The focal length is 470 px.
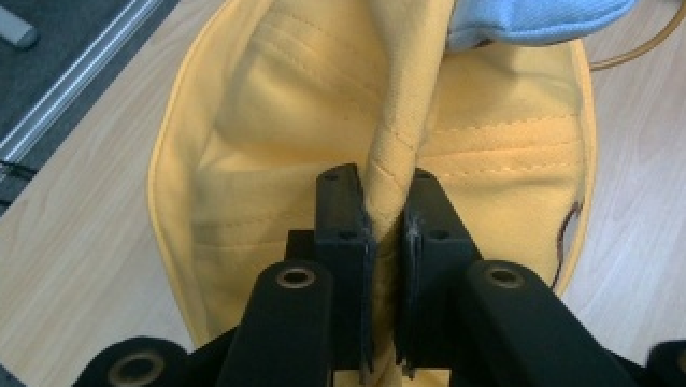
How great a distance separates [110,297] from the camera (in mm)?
395

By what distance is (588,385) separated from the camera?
0.176ft

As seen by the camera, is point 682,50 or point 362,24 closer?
point 362,24

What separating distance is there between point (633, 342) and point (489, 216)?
1.014ft

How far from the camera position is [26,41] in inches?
47.89

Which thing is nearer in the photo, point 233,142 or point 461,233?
point 461,233

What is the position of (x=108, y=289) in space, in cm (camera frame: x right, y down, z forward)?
(-20.4, 8.3, 39.7)

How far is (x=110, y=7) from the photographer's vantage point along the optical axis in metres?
1.256

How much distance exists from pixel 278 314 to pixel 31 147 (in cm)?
132.4

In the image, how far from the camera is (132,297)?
394 mm

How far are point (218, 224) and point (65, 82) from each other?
4.220 feet

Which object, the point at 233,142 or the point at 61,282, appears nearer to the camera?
the point at 233,142

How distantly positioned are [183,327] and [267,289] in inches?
13.71

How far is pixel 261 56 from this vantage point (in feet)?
0.503

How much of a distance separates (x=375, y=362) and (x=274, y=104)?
0.087 metres

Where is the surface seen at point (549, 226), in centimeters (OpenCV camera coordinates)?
(5.9, 0.9, 13.4)

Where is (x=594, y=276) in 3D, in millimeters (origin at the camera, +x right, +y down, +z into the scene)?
(201, 66, 378)

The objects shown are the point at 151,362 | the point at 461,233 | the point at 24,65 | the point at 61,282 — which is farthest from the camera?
the point at 24,65

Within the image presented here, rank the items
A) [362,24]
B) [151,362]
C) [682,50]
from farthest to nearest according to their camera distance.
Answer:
[682,50] > [362,24] > [151,362]

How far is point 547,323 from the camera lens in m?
0.064

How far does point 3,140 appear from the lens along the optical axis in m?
1.143

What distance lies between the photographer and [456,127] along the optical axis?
129 millimetres

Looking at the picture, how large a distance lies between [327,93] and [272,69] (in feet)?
0.080
